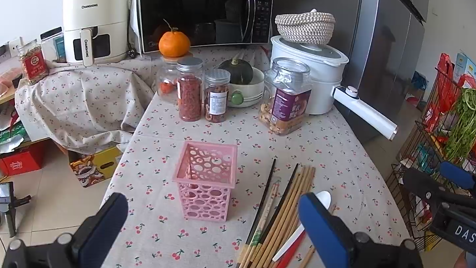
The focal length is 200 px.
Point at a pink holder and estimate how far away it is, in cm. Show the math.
Position in the image: (208, 164)
Edge pixels: (200, 219), (207, 142)
Apparent size = √((207 - 200)² + (219 - 142)²) = 77 px
Actual size ≈ 11.9 cm
Distance = focal length · actual size / apparent size = 200 · 11.9 / 77 = 30.9 cm
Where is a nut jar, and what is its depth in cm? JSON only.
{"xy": [287, 81], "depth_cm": 40.0}
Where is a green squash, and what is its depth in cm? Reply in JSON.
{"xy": [240, 70], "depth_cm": 51.9}
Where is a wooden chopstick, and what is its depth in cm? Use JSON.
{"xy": [254, 223], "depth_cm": 29.9}
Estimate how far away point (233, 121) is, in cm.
51.1
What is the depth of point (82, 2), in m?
0.421
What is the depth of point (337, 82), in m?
0.463
